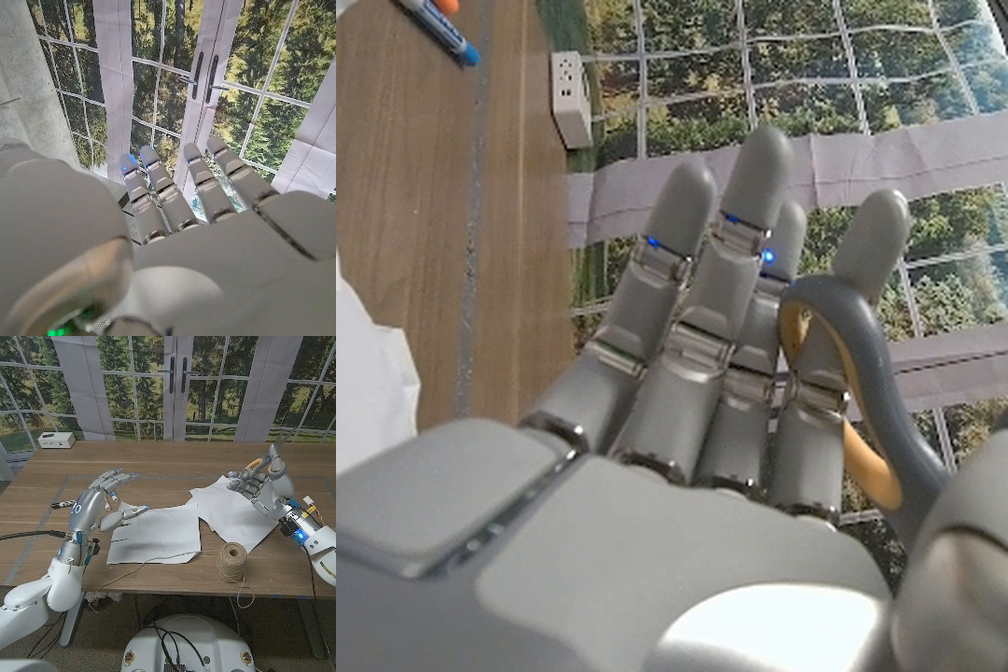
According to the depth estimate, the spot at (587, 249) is 850 millimetres from the camera.
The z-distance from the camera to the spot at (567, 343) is 759 millimetres.
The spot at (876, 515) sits 572 millimetres from the camera.
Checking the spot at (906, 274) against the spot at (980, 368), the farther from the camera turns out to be the spot at (906, 274).
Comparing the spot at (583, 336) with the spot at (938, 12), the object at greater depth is the spot at (938, 12).
